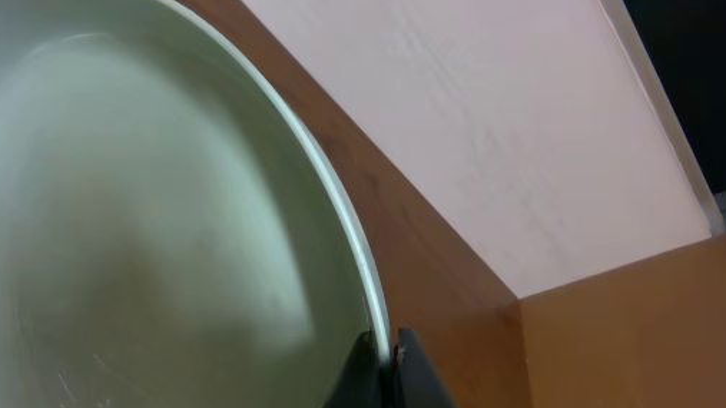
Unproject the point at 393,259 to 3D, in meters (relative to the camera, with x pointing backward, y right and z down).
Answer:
(-0.625, 0.041, 0.075)

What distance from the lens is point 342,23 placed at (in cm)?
61.0

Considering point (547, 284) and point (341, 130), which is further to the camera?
point (547, 284)

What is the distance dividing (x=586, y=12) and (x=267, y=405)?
0.61 m

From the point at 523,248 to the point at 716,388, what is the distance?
33.7cm

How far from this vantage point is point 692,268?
733mm

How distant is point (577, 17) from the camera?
0.57m

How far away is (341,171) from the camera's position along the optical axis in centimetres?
61.8

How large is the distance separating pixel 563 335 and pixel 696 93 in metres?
0.44

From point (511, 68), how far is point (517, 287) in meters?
0.46

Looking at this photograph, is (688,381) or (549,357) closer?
(688,381)

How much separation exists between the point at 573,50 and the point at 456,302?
394 millimetres

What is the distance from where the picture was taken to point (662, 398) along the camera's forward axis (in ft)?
2.11

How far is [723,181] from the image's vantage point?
28.66 inches

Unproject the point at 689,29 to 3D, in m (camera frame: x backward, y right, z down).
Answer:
(-0.589, 0.429, -0.229)

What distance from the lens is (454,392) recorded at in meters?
0.60

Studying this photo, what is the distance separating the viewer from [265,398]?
4.64 inches

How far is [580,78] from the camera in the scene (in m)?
0.62

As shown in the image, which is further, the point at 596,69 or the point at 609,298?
the point at 609,298

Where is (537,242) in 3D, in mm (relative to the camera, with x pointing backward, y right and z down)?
(-823, 313, 69)

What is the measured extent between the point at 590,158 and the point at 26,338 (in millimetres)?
722
